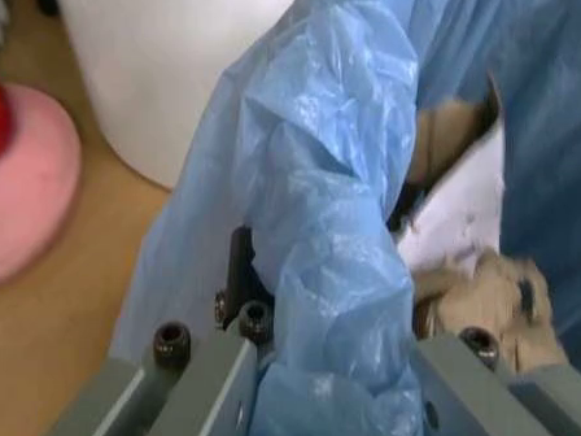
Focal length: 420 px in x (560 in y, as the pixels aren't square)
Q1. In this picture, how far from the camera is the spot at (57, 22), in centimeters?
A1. 59.9 cm

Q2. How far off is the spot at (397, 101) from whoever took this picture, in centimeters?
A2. 11.6 cm

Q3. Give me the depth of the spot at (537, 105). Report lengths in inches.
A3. 8.4 in

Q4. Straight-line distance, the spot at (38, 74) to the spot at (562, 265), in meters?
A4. 0.599 m

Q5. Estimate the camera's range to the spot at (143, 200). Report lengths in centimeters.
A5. 48.5 cm

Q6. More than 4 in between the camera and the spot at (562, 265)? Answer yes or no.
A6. yes

